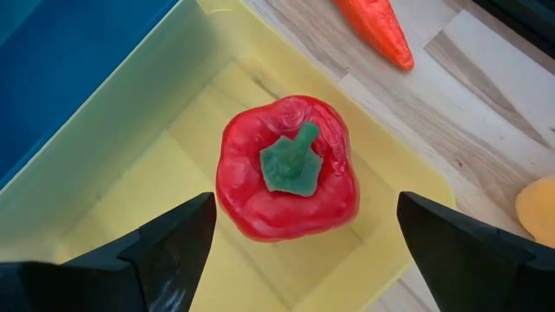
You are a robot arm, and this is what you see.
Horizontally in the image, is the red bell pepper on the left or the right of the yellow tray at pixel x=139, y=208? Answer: right
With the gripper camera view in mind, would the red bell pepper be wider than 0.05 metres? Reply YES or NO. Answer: YES.
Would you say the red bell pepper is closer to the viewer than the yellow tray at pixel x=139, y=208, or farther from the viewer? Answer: closer
